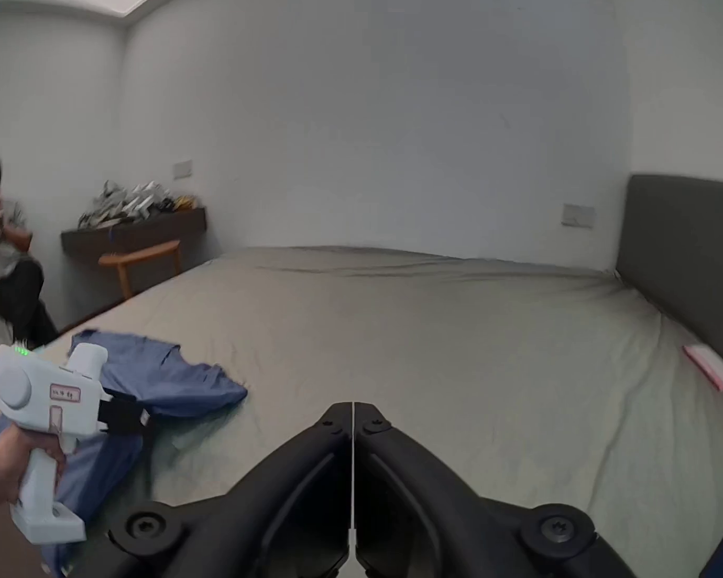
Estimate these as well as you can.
> distance camera pixel (447, 290)
Tell me briefly.
Close to 95.3 centimeters.
> Estimate the true distance between pixel (514, 256) and pixel (447, 290). Answer in a sentence.
I get 54.6 centimeters.
> Find the depth of pixel (482, 140). Tell me briefly.
Roughly 112.1 centimeters from the viewpoint.
> Tell me the distance between pixel (127, 343) and pixel (385, 64). Answer in a sentence.
I get 145.4 centimeters.
> which one is more distant pixel (504, 318) or pixel (385, 64)
Answer in a sentence.
Pixel (385, 64) is the more distant one.
